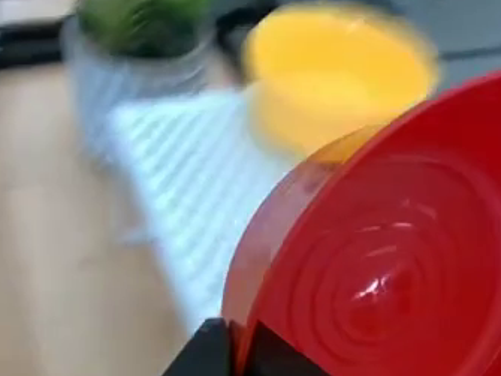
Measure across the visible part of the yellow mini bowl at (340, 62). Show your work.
Real size: about 12.1 cm
Edges: (255, 86), (436, 61)
Size in pixels = sqrt((436 - 255)^2 + (86 - 61)^2) = 183 px
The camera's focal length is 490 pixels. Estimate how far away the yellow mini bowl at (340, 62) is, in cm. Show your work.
Distance from the camera = focal length * real size / size in pixels = 490 * 12.1 / 183 = 32.4 cm
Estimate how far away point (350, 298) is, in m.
0.141
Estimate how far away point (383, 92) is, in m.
0.332
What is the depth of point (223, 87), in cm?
60.2
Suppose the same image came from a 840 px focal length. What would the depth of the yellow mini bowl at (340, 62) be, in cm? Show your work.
Distance from the camera = focal length * real size / size in pixels = 840 * 12.1 / 183 = 55.5 cm
